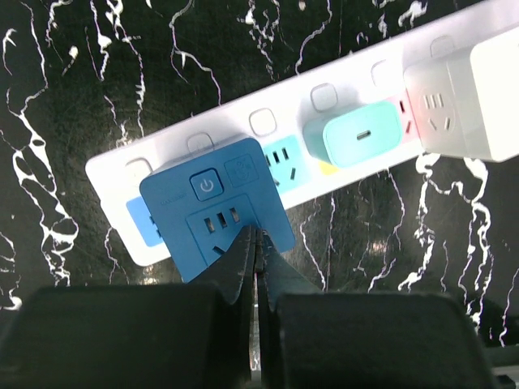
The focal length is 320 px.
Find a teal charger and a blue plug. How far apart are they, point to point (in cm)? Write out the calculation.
Teal charger: at (361, 134), depth ≈ 16.2 cm
Blue plug: at (212, 203), depth ≈ 14.4 cm
Offset in the image plane ≈ 8.1 cm
Depth offset = 16.2 − 14.4 = 1.8 cm
Total distance = √(offset in the image plane² + depth offset²) = √(8.1² + 1.8²) = 8.3 cm
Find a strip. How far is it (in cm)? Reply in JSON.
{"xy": [113, 174], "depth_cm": 19.1}
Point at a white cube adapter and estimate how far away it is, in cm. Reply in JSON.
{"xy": [474, 97], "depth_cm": 15.2}
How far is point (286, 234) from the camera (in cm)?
15.2
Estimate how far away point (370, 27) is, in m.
0.223
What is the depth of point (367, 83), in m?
0.197
